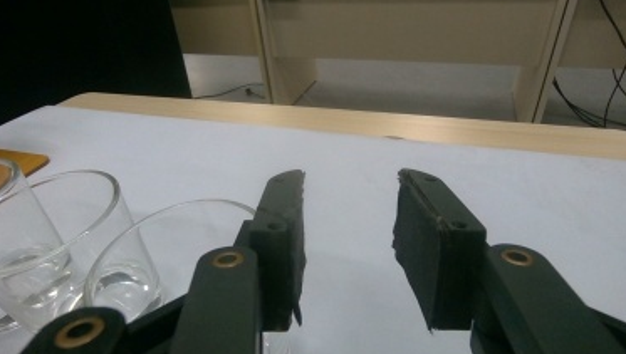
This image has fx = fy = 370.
1. Need depth of pixel (492, 37) from the camera. (Unit: centimetres) No need to be exact.
138
2. Would you say pixel (66, 19) sits under 200 centimeters away from the camera?
Yes.
3. the camera and pixel (589, 232) less than 14 centimeters apart?
No.
4. Quick one: depth of pixel (138, 282)? (Unit: centimetres) No need to be exact.
17
5. Between pixel (477, 34) and pixel (398, 88), which is nearer the lens?
pixel (477, 34)
6. What's the range from the camera to pixel (146, 240)? (Unit: centimetres) No need to be exact.
17
